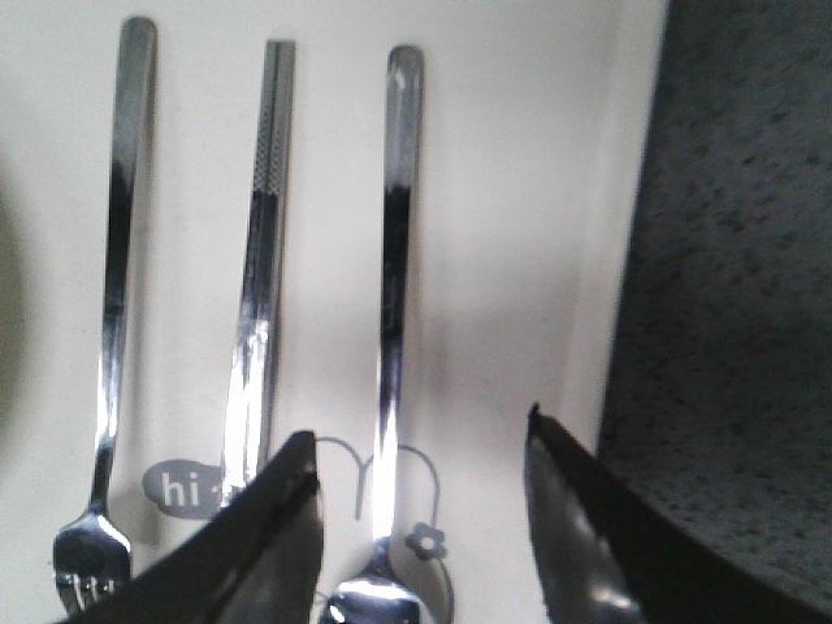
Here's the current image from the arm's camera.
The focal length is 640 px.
Question for the scene: gripper goes 10 centimetres ahead in its facing direction — is the spoon located at (x=394, y=234) still beyond it? Reply YES or NO. NO
Say the move that gets the fingers lined up with the tray located at (x=520, y=195). Round it. Along its own axes, the gripper should go toward the tray located at (x=520, y=195) by 3 centimetres to the right and 4 centimetres up.
Along the line the hand is pointing, how far ahead of the fingertips does the tray located at (x=520, y=195) lie? Round it. Along the tool axis, the tray located at (x=520, y=195) sits beyond the tool tip by 8 centimetres.
Which one, up or down in the camera frame, makes the tool point straight at the spoon located at (x=394, y=234)? Aiming the end effector at the spoon located at (x=394, y=234) requires, in the camera image, a move up.
